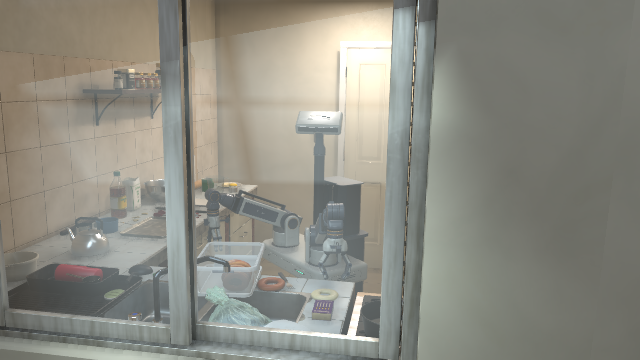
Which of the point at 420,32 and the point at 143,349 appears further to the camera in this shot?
the point at 143,349

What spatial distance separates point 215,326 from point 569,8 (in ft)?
3.89

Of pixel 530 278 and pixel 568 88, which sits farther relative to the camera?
pixel 530 278

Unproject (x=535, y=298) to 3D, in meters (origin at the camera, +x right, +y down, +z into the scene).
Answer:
(0.494, 0.271, 1.171)

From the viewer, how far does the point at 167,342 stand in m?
1.44

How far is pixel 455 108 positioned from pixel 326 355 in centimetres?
75.1

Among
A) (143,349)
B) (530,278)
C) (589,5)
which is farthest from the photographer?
(143,349)

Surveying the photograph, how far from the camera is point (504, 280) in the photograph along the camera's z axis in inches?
46.28

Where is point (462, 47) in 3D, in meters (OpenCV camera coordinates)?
(0.307, -0.285, 1.101)

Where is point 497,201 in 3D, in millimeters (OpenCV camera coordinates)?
(398, 48, 1146)

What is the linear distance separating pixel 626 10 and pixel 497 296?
0.67m

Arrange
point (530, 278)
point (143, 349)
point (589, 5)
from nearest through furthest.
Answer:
point (589, 5) → point (530, 278) → point (143, 349)

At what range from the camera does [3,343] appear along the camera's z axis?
1479mm

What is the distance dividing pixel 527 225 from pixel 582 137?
0.22 m

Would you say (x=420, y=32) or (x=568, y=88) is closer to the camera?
(x=568, y=88)

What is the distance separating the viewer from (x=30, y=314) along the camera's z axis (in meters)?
1.50

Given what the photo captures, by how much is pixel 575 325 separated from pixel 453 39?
0.70 m

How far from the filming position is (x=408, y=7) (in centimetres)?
121.1

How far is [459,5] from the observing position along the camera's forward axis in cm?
108.7

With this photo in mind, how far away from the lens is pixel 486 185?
3.754 feet

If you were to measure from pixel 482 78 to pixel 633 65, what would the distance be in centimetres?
29.9

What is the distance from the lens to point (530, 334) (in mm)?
1188

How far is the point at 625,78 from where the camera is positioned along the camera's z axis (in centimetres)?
105.9
